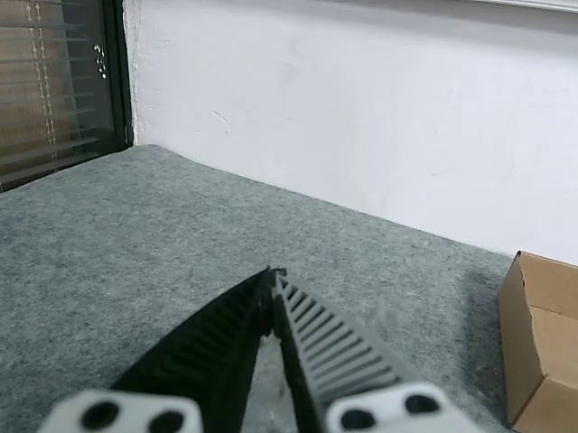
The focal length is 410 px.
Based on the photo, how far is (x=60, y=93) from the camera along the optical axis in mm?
530

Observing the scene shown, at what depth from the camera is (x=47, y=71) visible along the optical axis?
0.506 metres

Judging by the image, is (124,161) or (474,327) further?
(124,161)

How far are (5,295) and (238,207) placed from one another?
0.776 feet

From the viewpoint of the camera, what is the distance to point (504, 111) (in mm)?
393

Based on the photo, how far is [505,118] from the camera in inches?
15.56

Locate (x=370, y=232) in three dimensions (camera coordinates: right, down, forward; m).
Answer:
(0.090, 0.018, 0.454)

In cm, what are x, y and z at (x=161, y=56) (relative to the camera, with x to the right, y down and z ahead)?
(-16.5, -20.4, 52.6)

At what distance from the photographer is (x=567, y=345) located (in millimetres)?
333

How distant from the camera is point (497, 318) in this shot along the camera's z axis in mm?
353

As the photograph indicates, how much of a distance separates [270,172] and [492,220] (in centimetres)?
26.6

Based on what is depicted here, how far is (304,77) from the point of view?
0.460m

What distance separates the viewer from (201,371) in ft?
0.289

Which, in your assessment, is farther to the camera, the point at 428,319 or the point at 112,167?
the point at 112,167

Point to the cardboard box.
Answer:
(538, 343)

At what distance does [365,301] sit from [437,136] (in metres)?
0.195

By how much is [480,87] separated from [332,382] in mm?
387

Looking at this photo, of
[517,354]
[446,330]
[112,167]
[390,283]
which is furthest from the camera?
[112,167]
